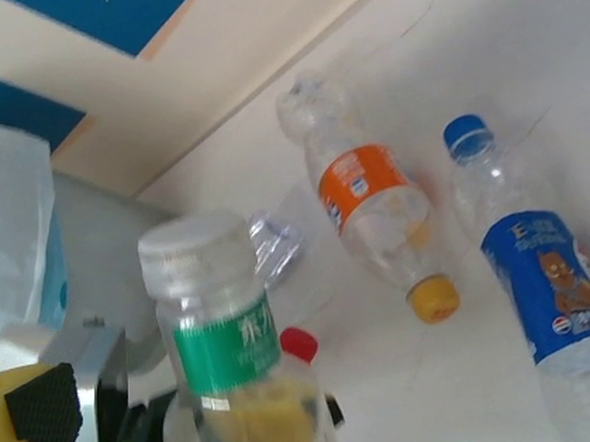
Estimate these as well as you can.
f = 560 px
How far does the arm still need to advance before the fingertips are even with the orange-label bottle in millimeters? About 294mm along the axis.
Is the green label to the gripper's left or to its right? Left, that's it.
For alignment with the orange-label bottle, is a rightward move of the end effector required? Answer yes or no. yes
